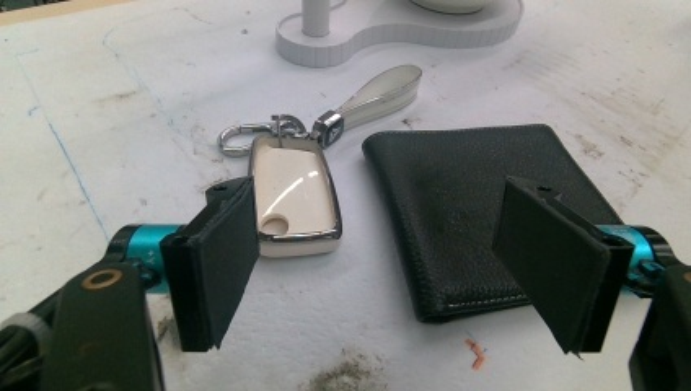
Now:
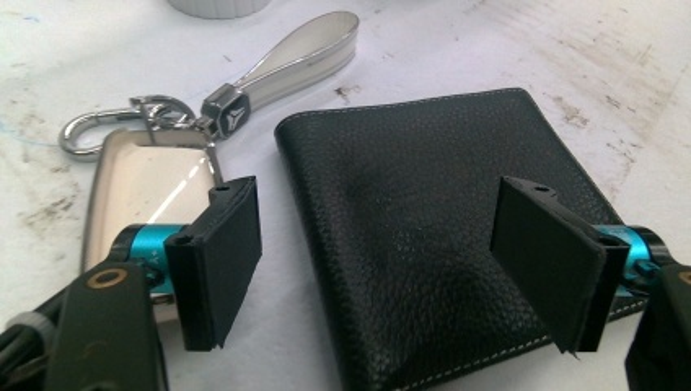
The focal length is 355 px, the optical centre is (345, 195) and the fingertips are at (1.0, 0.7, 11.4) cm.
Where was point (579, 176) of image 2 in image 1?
[590, 190]
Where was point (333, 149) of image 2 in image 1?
[406, 156]
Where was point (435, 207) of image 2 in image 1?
[478, 199]
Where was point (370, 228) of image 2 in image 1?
[432, 208]
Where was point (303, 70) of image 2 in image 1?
[379, 105]
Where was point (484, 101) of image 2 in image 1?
[516, 132]
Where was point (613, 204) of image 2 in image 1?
[620, 215]
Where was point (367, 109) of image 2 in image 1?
[429, 133]
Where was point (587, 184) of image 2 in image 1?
[596, 195]
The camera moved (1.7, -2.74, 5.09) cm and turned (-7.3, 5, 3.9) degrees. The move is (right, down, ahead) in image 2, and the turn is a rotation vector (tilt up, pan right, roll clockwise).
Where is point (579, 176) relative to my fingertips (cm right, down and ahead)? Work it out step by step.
Match in image 1: (590, 190)
Lens distortion: small
With the camera's turn undone = (590, 190) rotated by (7.3, -5, -3.9) degrees = (547, 131)
Disparity in y = 131 − 176 = -45 px
Pixels from centre = 131 − 195 = -64 px
Depth = (focal length × move down − pixels from centre × move ahead) ÷ disparity = (355 × (-2.74) − (-64) × 5.09) ÷ (-45) = (-972.7 − (-325.76)) ÷ (-45) = -646.94 ÷ (-45) = 14.4 cm
Right of the camera = (x − centre x) × depth ÷ focal length = (579 − 345) × 14.4 ÷ 355 = 9.5 cm
Down from the camera = (y − centre y) × depth ÷ focal length = (176 − 195) × 14.4 ÷ 355 = -0.8 cm
From the fingertips = (right, down, depth) − fingertips = (9.5, -0.8, 14.4) − (1.0, 0.7, 11.4) = (8.5, -1.5, 3.0) cm
Between the fingers? no
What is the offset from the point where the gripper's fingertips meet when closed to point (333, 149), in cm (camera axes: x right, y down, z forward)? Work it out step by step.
Match in image 1: (406, 156)
Lens distortion: small
With the camera's turn undone = (406, 156) rotated by (7.3, -5, -3.9) degrees = (371, 107)
Disparity in y = 107 − 149 = -42 px
Pixels from centre = 107 − 195 = -88 px
Depth = (focal length × move down − pixels from centre × move ahead) ÷ disparity = (355 × (-2.74) − (-88) × 5.09) ÷ (-42) = (-972.7 − (-447.92)) ÷ (-42) = -524.78 ÷ (-42) = 12.5 cm
Right of the camera = (x − centre x) × depth ÷ focal length = (333 − 345) × 12.5 ÷ 355 = -0.4 cm
Down from the camera = (y − centre y) × depth ÷ focal length = (149 − 195) × 12.5 ÷ 355 = -1.6 cm
From the fingertips = (right, down, depth) − fingertips = (-0.4, -1.6, 12.5) − (1.0, 0.7, 11.4) = (-1.4, -2.3, 1.1) cm
Between the fingers? no
